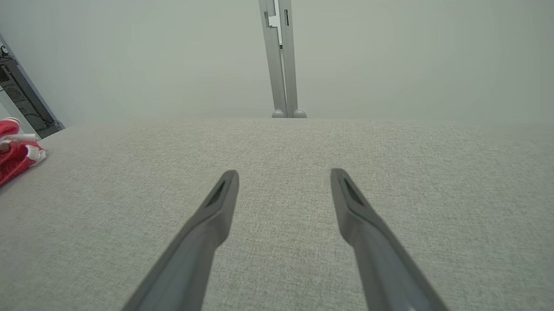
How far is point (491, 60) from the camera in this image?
0.51 meters

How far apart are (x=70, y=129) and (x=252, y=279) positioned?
0.54 meters

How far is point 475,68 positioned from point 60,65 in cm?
126.4

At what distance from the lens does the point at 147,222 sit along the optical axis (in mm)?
209

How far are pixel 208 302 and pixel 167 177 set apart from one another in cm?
15.8

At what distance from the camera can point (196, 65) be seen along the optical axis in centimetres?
67.6

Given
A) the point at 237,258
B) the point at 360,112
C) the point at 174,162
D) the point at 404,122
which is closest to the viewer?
the point at 237,258

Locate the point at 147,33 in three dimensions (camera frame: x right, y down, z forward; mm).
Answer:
(-375, -353, 652)

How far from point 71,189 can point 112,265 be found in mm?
155

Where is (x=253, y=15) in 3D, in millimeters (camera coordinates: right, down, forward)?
(-58, -349, 568)

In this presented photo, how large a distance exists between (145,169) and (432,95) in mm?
655

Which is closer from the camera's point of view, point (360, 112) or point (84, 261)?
point (84, 261)

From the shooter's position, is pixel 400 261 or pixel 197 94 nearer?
pixel 400 261

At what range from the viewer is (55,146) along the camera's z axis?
39.0cm

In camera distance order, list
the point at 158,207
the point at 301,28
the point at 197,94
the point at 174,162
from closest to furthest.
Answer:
the point at 158,207, the point at 174,162, the point at 301,28, the point at 197,94

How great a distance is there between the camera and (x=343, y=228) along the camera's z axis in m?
0.09

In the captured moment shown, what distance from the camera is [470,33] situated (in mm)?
489

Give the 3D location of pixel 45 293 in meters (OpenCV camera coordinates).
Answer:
(-0.181, 0.108, 0.166)

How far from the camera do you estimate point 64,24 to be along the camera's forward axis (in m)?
0.69

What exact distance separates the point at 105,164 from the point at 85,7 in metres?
0.65

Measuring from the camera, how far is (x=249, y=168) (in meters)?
0.26

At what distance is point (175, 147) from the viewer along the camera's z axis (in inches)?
12.67

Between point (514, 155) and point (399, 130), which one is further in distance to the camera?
point (399, 130)
